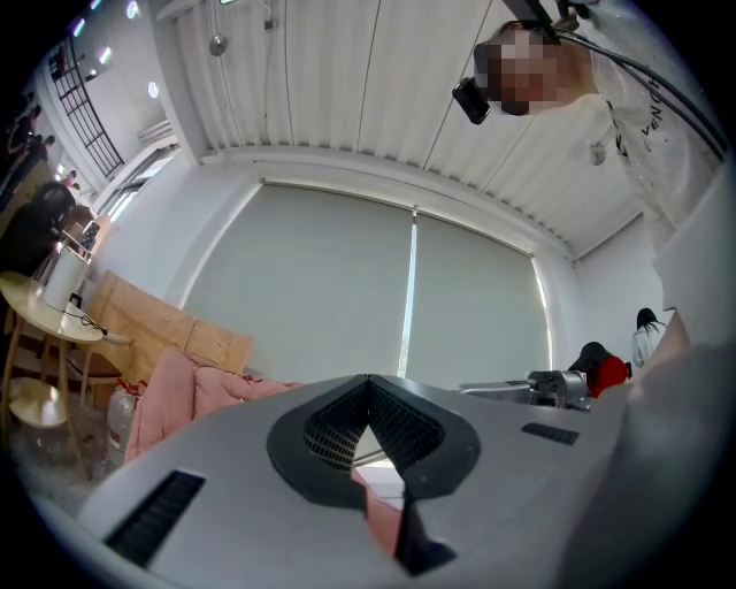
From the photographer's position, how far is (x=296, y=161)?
1491 mm

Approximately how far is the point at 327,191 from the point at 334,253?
80.3 cm

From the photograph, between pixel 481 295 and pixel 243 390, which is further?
pixel 481 295

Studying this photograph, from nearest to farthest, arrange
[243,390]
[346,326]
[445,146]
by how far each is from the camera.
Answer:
[243,390]
[346,326]
[445,146]

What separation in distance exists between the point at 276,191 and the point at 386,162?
47.02 inches

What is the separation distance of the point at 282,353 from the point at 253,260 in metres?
0.777

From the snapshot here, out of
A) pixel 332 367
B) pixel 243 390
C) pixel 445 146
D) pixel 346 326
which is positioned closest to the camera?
pixel 243 390

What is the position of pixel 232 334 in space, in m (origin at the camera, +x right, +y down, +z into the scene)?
(-0.712, 0.226, 0.775)

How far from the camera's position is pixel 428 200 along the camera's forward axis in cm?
158.4

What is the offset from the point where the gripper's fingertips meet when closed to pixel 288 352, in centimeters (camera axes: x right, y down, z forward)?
(-50.7, 33.2, 90.0)

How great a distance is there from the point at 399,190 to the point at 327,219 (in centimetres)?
76.5

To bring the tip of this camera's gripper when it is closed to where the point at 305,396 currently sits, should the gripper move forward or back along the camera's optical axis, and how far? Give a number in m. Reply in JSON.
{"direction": "back", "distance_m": 0.030}

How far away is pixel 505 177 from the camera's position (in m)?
1.338

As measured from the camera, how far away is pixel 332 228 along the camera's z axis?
144.9 centimetres

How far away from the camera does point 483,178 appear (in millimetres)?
1443

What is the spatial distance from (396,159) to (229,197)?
1.672 m

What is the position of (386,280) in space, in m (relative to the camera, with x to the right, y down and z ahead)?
(0.152, -0.089, 1.306)

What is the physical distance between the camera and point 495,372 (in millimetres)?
1110

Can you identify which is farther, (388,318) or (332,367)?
(388,318)

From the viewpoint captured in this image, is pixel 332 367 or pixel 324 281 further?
pixel 324 281

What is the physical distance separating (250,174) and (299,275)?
4.351 feet

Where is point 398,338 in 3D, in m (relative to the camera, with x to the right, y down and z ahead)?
(0.212, 0.318, 1.136)

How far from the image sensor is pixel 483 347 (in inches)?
46.43

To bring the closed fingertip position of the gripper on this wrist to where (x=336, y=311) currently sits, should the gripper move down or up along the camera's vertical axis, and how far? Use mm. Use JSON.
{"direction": "down", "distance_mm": 79}

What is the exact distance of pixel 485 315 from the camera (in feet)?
4.262

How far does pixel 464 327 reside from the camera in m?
1.230

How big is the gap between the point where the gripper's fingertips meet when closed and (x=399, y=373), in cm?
106.5
